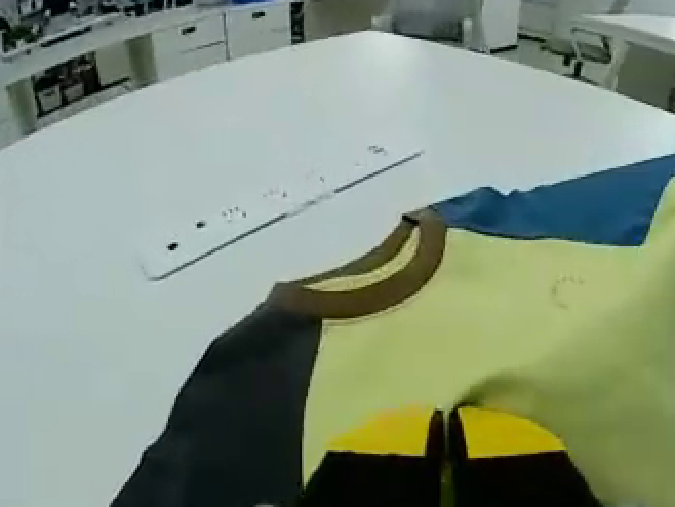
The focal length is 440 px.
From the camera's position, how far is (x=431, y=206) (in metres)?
0.33

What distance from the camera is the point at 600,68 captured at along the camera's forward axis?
2310 millimetres

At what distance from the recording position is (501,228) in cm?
30.8

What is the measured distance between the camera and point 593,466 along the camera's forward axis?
106 millimetres

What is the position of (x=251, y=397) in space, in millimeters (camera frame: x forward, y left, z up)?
(218, 48, -75)

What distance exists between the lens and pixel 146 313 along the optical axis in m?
0.28

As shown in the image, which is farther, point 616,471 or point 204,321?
point 204,321

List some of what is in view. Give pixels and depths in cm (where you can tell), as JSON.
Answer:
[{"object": "garment", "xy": [563, 360]}, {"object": "brown collar", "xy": [364, 278], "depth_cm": 27.8}, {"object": "round counter", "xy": [11, 339]}, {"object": "dark grey sleeve", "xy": [183, 503], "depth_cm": 17.5}, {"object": "long pale strip", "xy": [278, 200], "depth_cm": 38.0}]

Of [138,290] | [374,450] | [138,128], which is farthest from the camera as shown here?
[138,128]

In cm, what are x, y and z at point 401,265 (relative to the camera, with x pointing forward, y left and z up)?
(28.2, -4.1, -0.8)

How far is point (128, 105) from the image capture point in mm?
685

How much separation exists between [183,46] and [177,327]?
200.5cm

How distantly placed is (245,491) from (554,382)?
14.5 centimetres

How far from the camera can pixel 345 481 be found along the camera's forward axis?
0.263 ft

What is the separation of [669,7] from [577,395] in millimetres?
4871

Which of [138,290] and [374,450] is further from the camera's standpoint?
[138,290]

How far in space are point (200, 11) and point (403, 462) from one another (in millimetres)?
2519

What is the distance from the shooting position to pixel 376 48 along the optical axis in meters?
0.84
